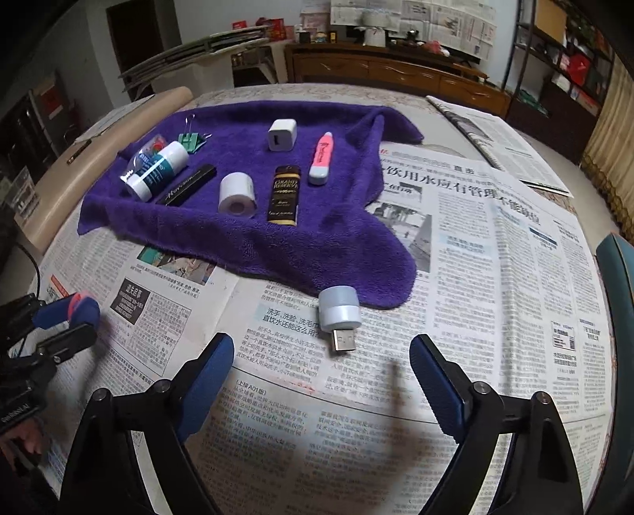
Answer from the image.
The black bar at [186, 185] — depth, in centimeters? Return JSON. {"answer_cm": 19.7}
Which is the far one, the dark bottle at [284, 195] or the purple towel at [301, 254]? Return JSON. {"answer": "dark bottle"}
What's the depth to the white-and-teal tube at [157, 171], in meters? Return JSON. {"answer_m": 0.194}
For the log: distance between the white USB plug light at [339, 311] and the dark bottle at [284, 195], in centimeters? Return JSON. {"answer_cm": 10.4}
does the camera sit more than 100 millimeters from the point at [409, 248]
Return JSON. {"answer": true}
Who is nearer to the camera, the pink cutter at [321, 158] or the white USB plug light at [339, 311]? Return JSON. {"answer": "white USB plug light"}
